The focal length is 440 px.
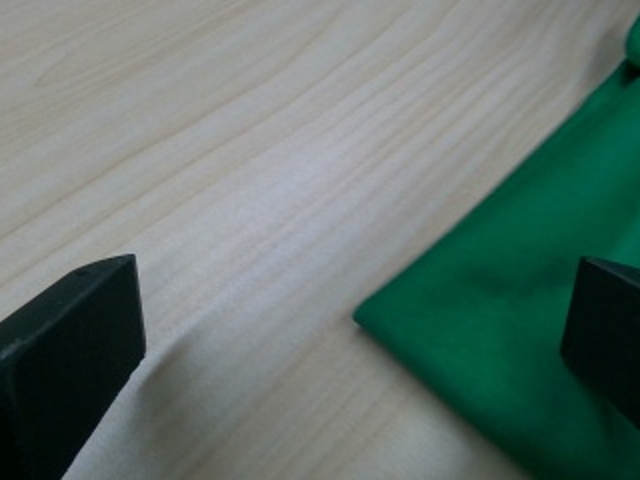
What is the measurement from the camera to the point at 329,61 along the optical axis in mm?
160

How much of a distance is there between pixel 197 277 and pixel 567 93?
0.466 feet

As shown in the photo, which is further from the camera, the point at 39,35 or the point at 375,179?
the point at 39,35

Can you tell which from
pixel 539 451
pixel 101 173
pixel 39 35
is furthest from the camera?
pixel 39 35

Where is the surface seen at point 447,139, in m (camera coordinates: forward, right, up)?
(0.142, 0.041, 0.033)

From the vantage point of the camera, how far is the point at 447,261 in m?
0.101

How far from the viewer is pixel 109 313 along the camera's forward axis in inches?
2.86

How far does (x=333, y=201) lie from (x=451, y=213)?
0.113 feet

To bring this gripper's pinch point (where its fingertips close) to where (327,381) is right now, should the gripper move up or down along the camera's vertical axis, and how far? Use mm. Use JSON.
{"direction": "down", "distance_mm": 25}

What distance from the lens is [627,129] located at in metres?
0.127

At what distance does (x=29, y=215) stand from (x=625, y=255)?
0.158 metres

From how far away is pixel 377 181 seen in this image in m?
0.131

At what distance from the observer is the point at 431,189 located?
0.131 meters

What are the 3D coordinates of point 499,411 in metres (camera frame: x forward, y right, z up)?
(0.085, 0.035, -0.034)

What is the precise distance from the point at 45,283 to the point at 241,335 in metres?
0.053

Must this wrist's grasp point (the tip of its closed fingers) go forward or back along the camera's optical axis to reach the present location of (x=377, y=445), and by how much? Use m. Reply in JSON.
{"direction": "back", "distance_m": 0.020}

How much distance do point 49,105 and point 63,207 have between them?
0.148ft

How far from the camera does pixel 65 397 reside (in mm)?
62

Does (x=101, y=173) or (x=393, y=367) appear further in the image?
(x=101, y=173)

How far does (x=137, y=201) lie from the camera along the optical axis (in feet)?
0.409

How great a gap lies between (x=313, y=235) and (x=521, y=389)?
6.2cm

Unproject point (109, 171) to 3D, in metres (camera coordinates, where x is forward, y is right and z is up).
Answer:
(0.130, -0.064, 0.021)

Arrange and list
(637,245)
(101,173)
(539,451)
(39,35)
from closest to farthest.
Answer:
(539,451) → (637,245) → (101,173) → (39,35)

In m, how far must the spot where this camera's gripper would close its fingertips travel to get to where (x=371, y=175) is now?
0.034

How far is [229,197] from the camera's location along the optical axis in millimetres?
127

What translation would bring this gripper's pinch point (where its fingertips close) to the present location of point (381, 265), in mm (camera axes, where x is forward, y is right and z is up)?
(3, 8, 1)

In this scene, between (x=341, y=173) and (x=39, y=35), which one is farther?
(x=39, y=35)
